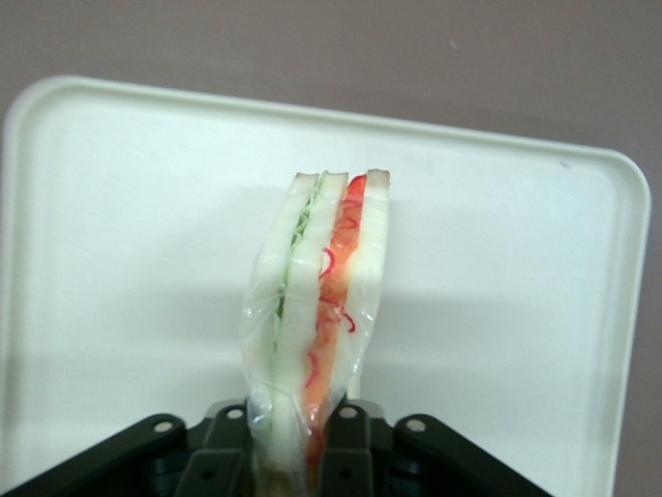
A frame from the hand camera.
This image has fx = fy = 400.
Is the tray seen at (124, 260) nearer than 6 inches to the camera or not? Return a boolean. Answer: False
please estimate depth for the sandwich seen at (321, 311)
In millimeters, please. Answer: Its depth is about 127 millimeters.
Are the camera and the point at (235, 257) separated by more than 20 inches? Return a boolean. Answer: False
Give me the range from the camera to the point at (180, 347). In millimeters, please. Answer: 236 millimeters, roughly.
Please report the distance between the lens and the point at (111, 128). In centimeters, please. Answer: 22.3 centimeters from the camera.
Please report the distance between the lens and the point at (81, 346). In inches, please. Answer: 9.0 inches, roughly.
